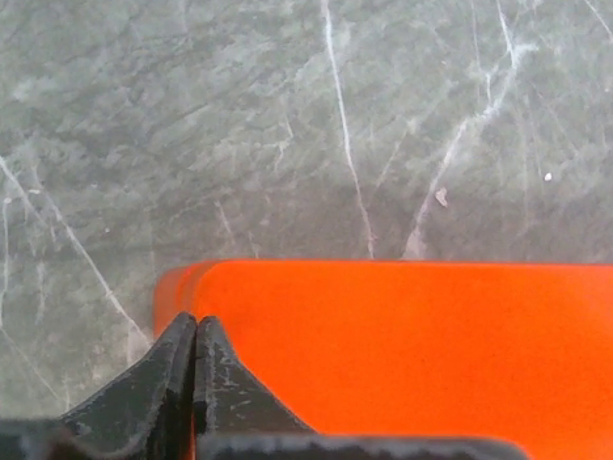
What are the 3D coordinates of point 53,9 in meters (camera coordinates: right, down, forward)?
(-0.115, -0.101, 0.247)

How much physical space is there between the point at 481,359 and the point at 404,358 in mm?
37

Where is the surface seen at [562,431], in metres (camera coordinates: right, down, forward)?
(0.109, 0.087, 0.257)

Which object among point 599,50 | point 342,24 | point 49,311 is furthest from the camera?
point 599,50

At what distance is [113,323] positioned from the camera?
24.4 centimetres

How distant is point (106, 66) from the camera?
255 mm

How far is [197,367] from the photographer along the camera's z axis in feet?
0.347

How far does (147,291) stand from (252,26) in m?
0.143

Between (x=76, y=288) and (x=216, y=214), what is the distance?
2.92 inches

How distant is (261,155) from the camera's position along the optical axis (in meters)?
0.283

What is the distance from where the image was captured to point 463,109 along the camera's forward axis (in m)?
0.338

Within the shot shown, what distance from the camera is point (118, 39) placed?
0.258 m

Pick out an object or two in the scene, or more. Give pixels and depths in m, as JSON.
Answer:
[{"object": "box", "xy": [506, 371], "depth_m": 0.247}]

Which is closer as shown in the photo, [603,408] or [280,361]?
[280,361]

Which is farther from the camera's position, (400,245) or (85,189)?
(400,245)

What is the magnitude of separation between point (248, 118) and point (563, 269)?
0.523 ft

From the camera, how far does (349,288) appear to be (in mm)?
217

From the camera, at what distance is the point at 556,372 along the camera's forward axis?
258mm
